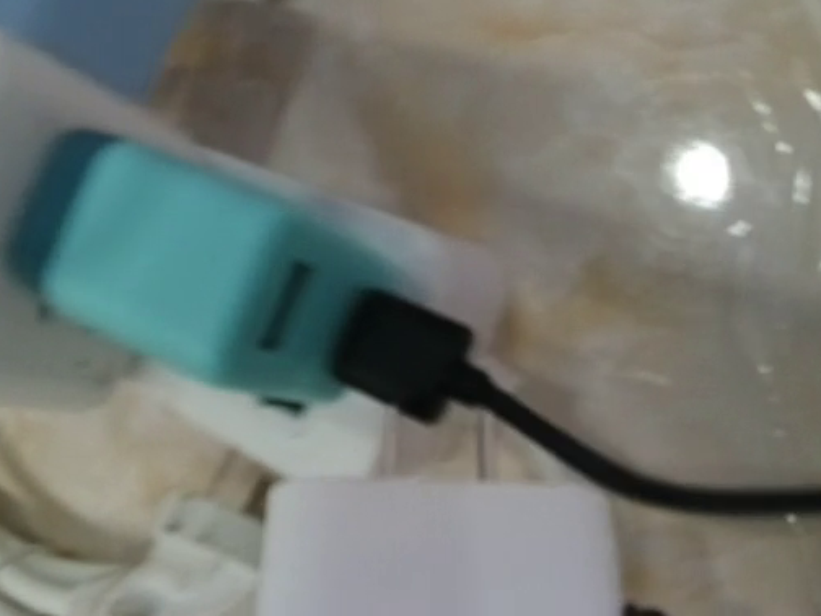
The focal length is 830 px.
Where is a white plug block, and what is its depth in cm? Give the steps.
Position in the image: (354, 550)
Endpoints: (264, 548), (614, 548)
Size in the image = 614 - 264 = 350 px
Actual size ≈ 3.9 cm
Distance from the camera = focal length * actual size / size in the image = 830 * 3.9 / 350 = 9.2 cm
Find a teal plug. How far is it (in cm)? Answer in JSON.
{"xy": [188, 264], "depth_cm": 10.3}
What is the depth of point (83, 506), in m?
0.199
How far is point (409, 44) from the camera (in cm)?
17.8
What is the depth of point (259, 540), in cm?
14.1
